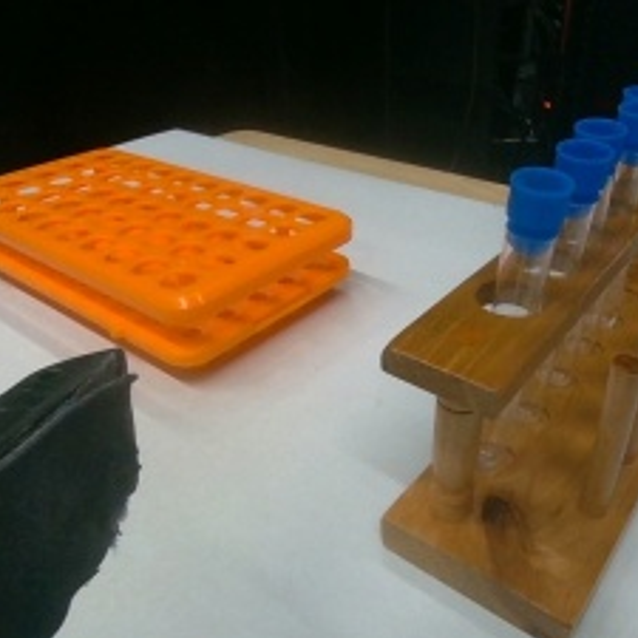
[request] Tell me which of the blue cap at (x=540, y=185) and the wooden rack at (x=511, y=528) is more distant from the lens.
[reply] The more distant is the wooden rack.
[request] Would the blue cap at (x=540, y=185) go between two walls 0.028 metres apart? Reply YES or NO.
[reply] YES
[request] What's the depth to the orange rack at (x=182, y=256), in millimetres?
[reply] It's 314 millimetres away.
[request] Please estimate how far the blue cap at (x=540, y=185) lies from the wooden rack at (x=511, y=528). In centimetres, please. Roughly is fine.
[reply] Looks like 11 centimetres.
